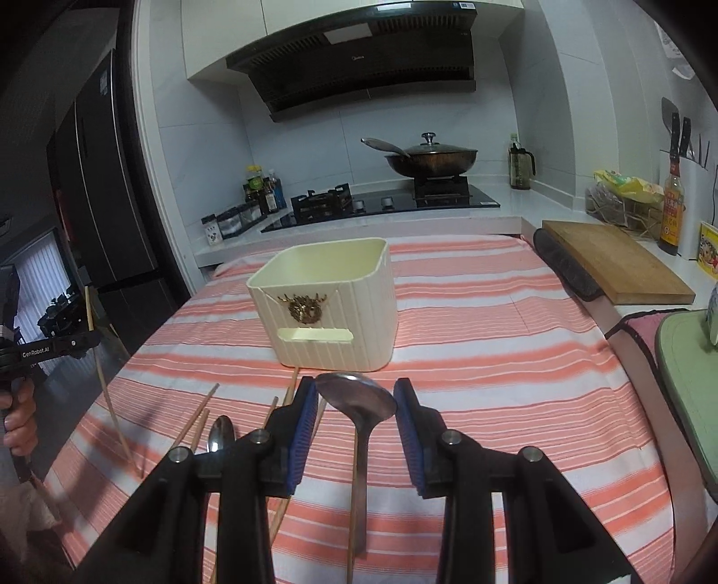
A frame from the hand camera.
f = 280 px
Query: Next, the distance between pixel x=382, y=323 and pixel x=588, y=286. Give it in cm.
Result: 31.0 cm
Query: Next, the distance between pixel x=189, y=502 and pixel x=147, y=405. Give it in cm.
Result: 41.1 cm
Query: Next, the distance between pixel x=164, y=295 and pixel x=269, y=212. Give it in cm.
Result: 59.5 cm
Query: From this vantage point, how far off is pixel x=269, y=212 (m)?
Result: 1.166 m
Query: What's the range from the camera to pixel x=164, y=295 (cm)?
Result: 90.2 cm
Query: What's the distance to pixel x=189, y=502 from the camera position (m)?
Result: 0.050 m
